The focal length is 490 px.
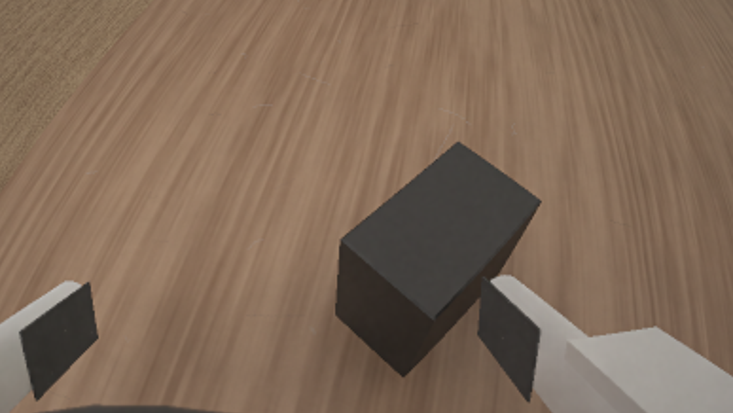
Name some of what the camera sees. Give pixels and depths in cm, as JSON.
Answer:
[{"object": "block", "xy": [429, 254], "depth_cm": 13.6}]

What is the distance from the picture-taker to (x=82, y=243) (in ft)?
0.619

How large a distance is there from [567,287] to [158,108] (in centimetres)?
21.8

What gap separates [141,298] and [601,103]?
0.268 meters

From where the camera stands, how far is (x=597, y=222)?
0.217 meters

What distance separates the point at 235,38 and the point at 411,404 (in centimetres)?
22.9

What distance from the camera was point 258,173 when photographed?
21.9cm

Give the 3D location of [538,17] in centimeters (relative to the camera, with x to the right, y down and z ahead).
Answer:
(12.7, -13.4, 32.3)

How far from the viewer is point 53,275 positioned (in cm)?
17.8

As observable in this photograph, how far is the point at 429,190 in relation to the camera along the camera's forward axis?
0.493ft

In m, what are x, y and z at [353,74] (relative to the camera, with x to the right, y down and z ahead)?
(-0.007, -0.073, 0.265)

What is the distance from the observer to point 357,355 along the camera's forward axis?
17.3 centimetres

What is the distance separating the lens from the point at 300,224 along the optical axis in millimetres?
204

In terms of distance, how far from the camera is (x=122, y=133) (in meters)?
0.228
